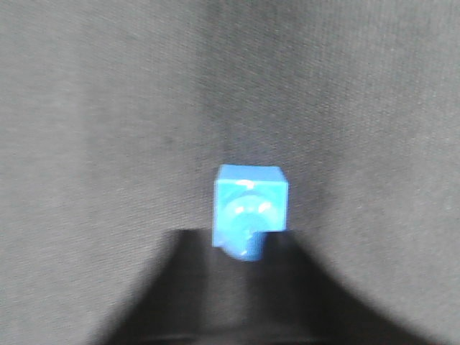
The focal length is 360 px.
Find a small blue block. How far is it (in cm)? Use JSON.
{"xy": [251, 205], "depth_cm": 15.6}
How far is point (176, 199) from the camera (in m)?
0.20
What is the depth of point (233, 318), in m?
0.17
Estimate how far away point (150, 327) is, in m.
0.07
